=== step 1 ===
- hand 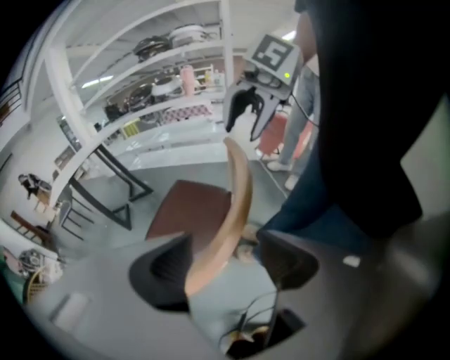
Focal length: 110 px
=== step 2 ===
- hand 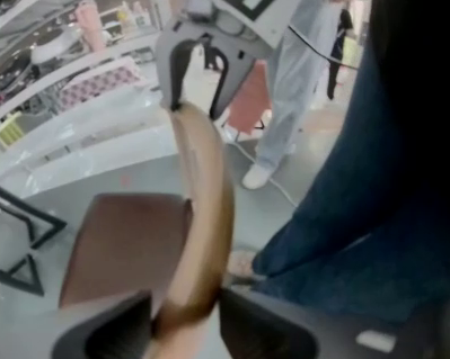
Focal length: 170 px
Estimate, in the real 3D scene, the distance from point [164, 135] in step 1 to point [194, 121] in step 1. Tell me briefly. About 42.4 centimetres.
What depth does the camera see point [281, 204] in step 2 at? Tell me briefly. It's roughly 93.8 centimetres from the lens.
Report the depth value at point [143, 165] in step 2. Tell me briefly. Roughly 109.2 centimetres from the viewpoint.
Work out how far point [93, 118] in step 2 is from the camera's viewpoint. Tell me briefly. About 85.6 centimetres.
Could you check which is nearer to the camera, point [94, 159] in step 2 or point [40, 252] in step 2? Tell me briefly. That would be point [40, 252] in step 2.
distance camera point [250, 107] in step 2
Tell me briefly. 115.6 centimetres.
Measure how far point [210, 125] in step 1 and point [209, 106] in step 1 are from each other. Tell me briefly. About 90.4 centimetres.
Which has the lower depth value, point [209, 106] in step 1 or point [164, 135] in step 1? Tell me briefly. It's point [164, 135] in step 1.
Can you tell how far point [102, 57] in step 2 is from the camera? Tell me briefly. Somewhere near 58.7 centimetres.
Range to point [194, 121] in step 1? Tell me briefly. Maybe 124.7 centimetres.
